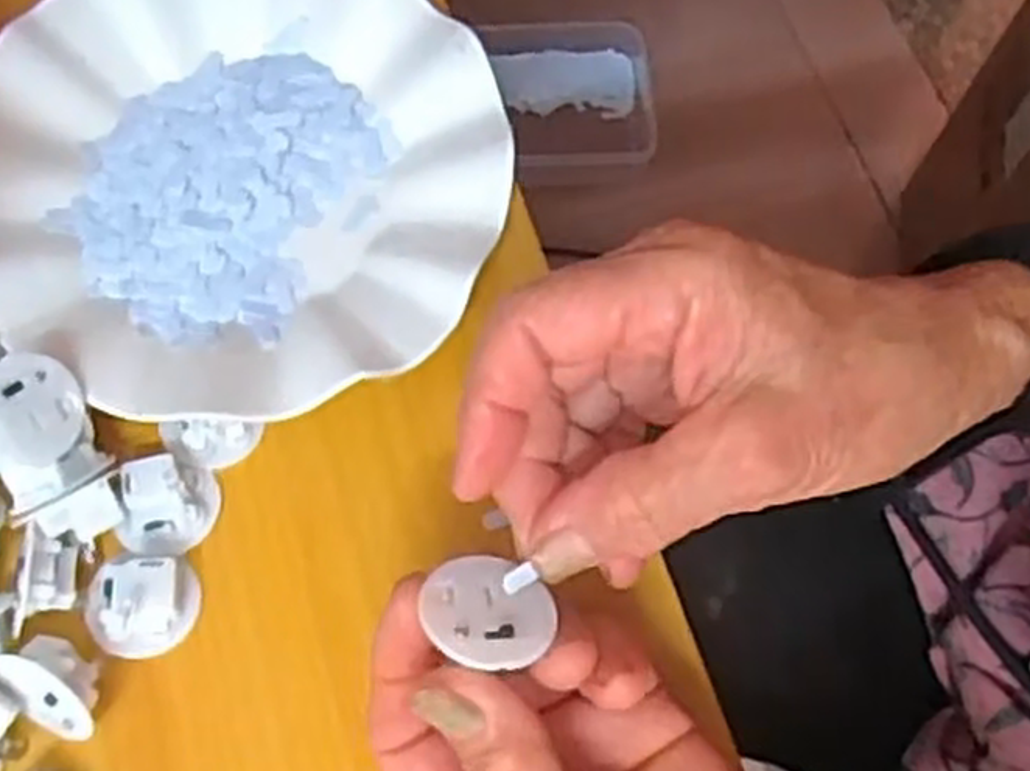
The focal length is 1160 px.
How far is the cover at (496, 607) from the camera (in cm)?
28.0
